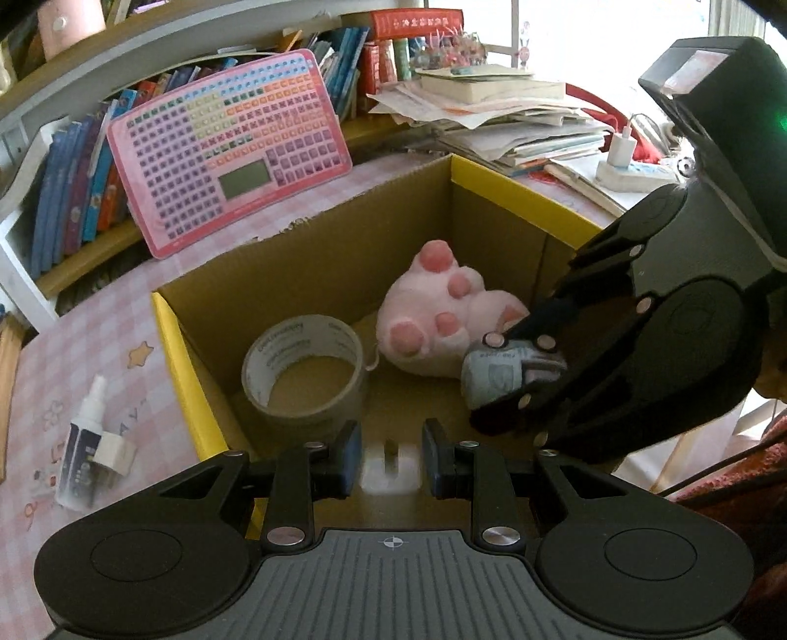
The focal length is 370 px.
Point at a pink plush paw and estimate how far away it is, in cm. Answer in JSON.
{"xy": [433, 315], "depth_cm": 22.7}
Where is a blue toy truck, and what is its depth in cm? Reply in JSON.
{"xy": [507, 374], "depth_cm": 18.0}
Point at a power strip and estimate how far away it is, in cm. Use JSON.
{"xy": [630, 173], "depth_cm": 41.6}
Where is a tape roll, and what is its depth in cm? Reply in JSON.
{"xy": [305, 365], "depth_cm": 28.2}
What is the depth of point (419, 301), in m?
0.231
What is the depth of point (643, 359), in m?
0.095
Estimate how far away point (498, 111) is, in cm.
41.6
